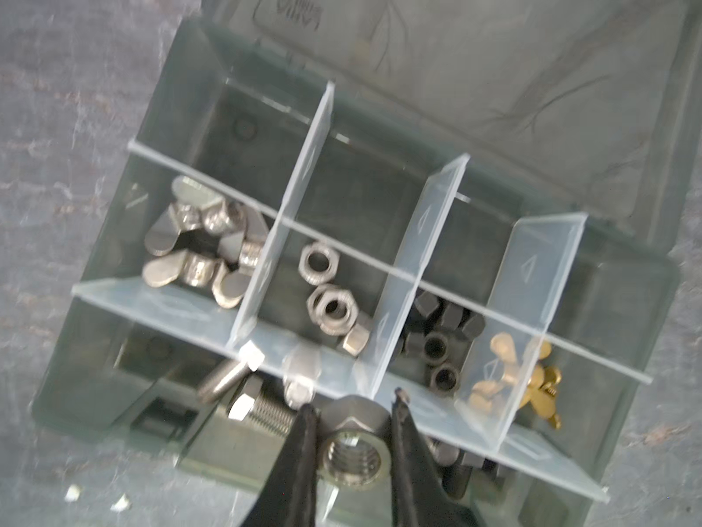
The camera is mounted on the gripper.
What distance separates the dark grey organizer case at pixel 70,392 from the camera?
That's 15.7 centimetres.
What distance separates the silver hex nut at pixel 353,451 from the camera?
That's 9.4 centimetres.
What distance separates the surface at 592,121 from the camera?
That's 20.9 centimetres.
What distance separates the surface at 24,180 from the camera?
That's 17.9 centimetres.
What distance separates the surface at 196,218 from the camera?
That's 17.0 centimetres.
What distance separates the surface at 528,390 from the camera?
That's 19.6 centimetres.
